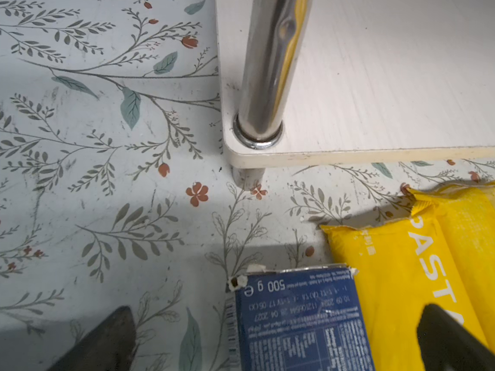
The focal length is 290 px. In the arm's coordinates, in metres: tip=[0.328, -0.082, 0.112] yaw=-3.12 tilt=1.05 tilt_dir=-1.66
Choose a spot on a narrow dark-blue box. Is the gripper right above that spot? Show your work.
Narrow dark-blue box: at (300, 352)
Where the gripper would land: (253, 331)
Error right in the image ~ 0.025 m
Error up in the image ~ -0.009 m
Image right, in the arm's axes = (cos(yaw), sin(yaw)) = (cos(-3.12), sin(-3.12)) = (-1.000, -0.022)
Image up, in the arm's axes = (-sin(yaw), cos(yaw)) = (0.022, -1.000)
Move = error right * image right + error up * image up = 0.025 * (-1.000, -0.022) + (-0.009) * (0.022, -1.000) = (-0.025, 0.008) m
Goal = tip + move = (0.328, -0.082) + (-0.025, 0.008) = (0.303, -0.074) m
Length of the move = sqrt((-0.025)**2 + 0.008**2) = 0.026 m
Lined up (within 0.02 m)? 0.026 >= 0.02, so no
